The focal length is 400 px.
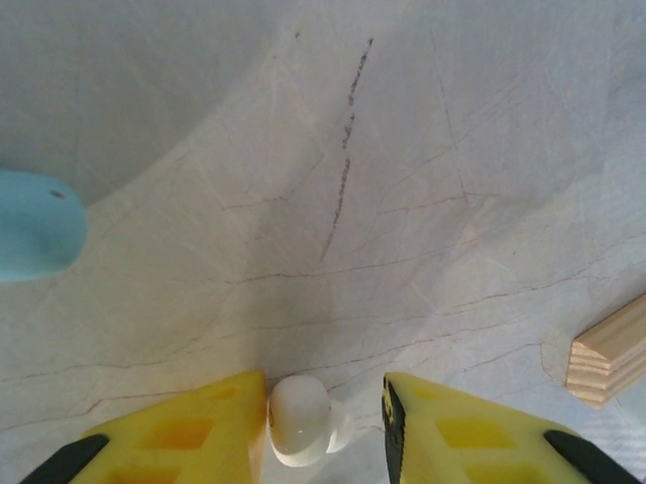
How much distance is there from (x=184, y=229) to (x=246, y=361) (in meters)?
0.04

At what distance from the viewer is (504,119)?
9.7 centimetres

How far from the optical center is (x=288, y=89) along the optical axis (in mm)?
71

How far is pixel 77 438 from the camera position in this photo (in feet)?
0.26

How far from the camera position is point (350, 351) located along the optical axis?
10.3cm

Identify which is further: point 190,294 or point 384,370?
point 384,370

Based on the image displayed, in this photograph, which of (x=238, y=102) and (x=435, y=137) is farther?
(x=435, y=137)

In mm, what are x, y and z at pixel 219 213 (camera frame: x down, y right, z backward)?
(-6, -18, -74)

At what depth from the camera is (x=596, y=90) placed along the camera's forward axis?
108 millimetres

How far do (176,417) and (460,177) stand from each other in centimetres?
8.2

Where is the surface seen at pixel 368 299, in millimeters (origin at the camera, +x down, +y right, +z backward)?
(14, 13, -99)

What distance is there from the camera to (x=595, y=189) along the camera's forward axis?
0.12 metres

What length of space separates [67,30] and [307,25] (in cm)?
3.7

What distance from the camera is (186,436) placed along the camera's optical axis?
0.07m

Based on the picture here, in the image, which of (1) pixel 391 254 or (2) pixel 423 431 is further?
(1) pixel 391 254

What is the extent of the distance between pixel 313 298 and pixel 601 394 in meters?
0.14

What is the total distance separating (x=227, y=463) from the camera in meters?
0.06
